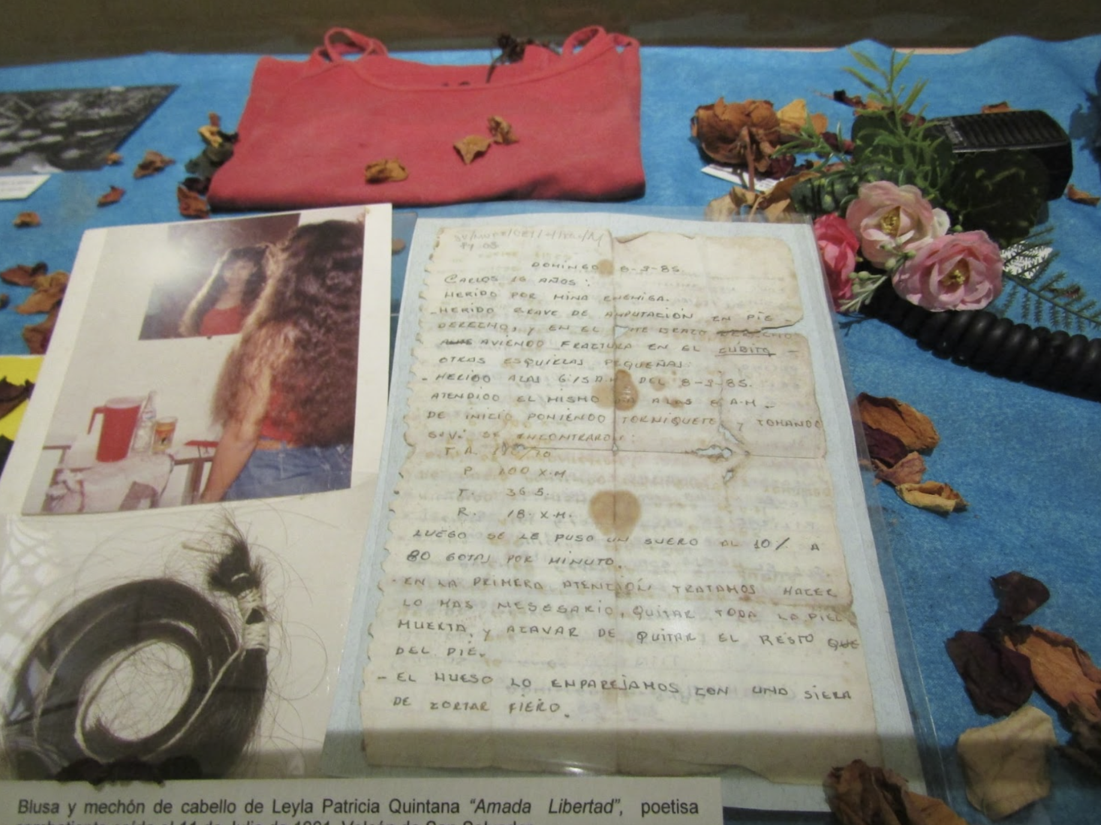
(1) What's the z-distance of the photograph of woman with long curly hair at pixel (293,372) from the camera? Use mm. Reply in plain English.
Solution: That's 306 mm.
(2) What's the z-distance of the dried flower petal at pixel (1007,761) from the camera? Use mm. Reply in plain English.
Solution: That's 235 mm.
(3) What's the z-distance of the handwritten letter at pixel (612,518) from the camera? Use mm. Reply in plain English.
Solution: That's 268 mm.
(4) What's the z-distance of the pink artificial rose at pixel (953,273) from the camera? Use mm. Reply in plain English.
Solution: That's 308 mm.
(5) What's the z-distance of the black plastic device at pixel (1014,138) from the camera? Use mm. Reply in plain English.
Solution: That's 356 mm.
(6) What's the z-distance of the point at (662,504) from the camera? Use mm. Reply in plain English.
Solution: That's 270 mm.
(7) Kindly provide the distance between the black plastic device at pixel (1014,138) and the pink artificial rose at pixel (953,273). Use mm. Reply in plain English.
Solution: It comes to 96 mm.
